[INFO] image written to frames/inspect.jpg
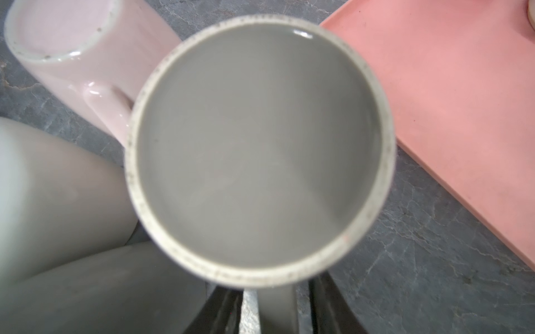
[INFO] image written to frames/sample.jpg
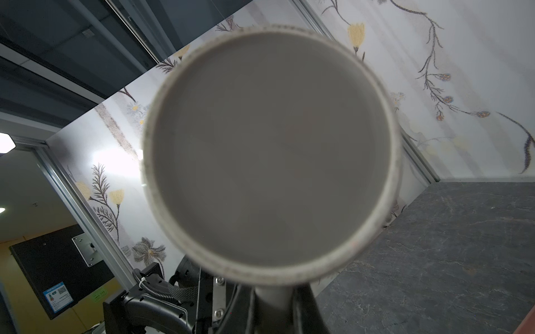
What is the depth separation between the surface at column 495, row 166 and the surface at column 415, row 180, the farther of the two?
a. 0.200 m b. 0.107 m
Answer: a.
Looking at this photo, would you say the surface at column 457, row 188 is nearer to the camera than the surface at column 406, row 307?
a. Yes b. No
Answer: b.
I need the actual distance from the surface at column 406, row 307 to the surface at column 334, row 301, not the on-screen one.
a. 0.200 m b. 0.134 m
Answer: a.
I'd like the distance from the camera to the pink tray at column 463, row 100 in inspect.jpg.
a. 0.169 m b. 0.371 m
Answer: a.
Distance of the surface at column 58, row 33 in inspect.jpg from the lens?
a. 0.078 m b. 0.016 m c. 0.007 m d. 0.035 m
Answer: a.
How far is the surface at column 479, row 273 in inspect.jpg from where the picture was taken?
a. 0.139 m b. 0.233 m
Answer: a.
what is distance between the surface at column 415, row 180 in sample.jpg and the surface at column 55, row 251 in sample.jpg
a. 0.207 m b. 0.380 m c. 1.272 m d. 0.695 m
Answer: c.
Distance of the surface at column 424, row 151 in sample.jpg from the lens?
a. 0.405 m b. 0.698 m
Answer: b.
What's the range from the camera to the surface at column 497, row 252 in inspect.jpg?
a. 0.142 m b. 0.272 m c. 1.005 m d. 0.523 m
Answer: a.
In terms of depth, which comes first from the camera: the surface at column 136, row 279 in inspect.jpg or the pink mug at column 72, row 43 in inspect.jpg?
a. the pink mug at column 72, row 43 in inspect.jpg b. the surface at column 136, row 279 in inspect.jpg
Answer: a.
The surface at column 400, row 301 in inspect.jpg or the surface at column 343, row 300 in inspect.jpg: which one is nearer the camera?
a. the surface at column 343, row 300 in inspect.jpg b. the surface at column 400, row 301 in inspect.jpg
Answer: a.
